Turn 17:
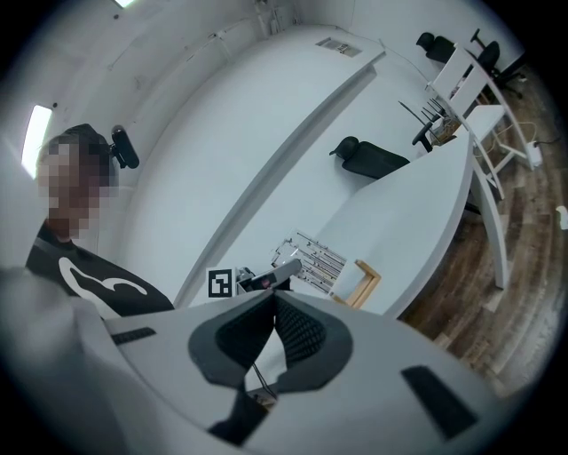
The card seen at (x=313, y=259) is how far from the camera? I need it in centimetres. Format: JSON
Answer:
{"value_cm": 26.2}
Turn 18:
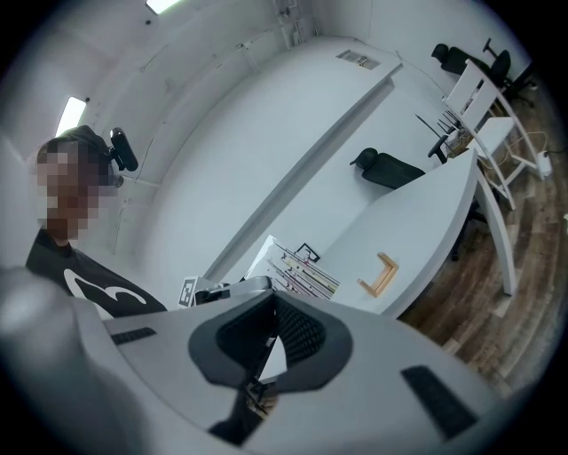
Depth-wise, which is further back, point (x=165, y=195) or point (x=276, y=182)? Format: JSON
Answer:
{"value": "point (x=165, y=195)"}
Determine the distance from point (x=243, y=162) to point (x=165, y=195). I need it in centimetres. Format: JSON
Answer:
{"value_cm": 127.1}
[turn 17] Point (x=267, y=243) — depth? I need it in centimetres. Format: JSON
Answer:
{"value_cm": 116.1}
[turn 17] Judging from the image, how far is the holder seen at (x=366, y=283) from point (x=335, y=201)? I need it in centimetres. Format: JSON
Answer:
{"value_cm": 93.4}
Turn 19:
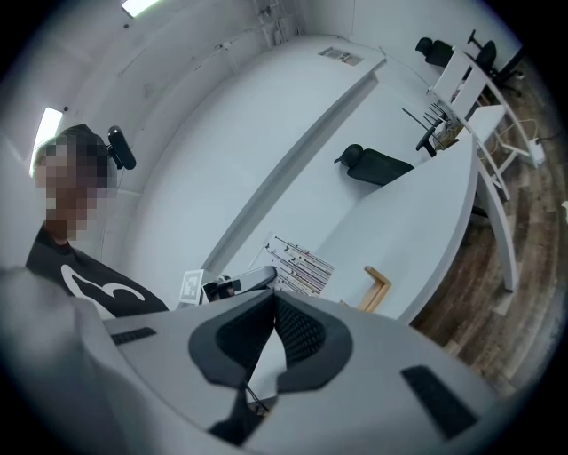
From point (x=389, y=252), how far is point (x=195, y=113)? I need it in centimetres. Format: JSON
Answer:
{"value_cm": 218.0}
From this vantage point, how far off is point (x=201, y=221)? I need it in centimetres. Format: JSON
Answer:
{"value_cm": 112.9}
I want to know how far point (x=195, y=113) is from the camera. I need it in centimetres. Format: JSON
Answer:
{"value_cm": 119.1}
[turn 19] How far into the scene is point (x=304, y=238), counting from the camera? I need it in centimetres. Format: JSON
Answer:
{"value_cm": 109.8}
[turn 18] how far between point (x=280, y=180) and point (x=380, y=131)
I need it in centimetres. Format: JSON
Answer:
{"value_cm": 113.0}
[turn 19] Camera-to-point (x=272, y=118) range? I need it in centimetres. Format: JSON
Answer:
{"value_cm": 102.0}
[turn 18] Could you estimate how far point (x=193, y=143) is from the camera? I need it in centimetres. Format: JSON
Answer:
{"value_cm": 136.9}
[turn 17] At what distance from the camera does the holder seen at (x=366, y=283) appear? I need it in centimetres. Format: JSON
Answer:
{"value_cm": 23.9}
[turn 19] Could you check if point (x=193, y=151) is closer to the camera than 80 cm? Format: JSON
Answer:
{"value": false}
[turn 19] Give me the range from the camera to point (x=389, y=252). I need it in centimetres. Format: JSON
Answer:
{"value_cm": 30.1}
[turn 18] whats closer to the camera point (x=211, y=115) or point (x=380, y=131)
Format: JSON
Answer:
{"value": "point (x=380, y=131)"}
